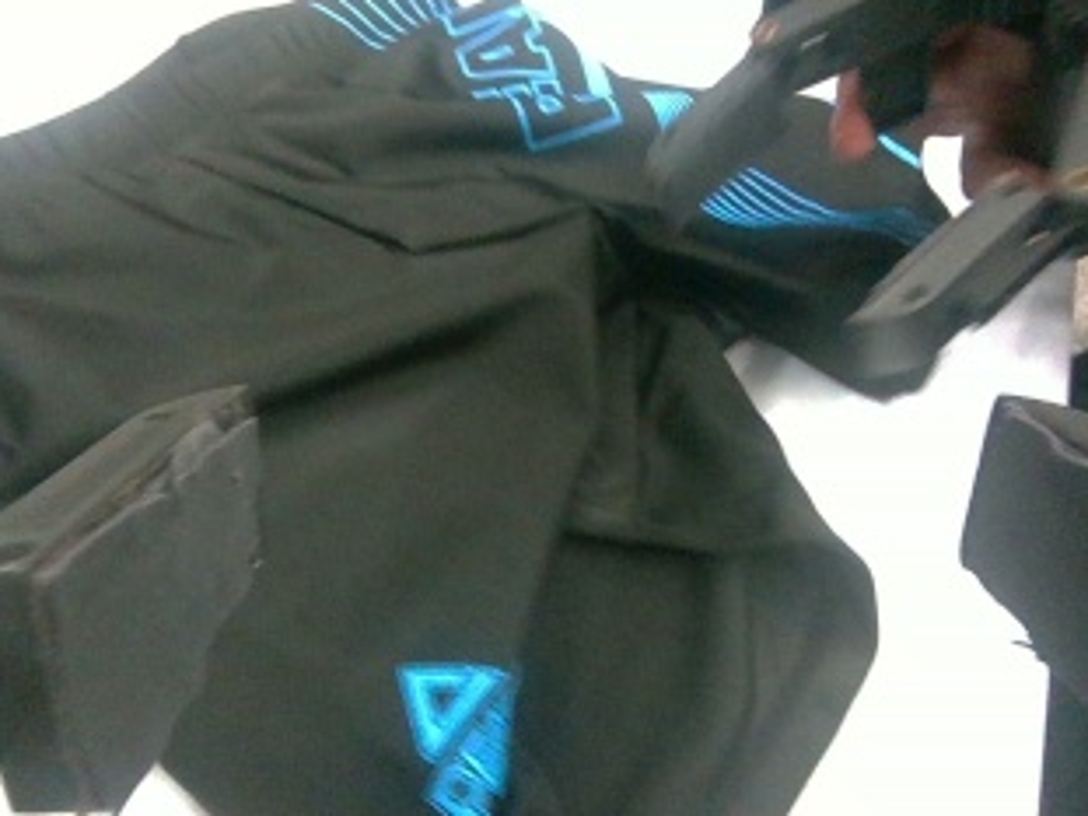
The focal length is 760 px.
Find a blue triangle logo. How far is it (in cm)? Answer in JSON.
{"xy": [456, 726], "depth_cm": 16.1}
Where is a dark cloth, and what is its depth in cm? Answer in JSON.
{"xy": [379, 327], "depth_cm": 23.2}
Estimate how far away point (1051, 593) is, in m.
0.078
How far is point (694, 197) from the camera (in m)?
0.202
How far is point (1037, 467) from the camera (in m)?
0.080
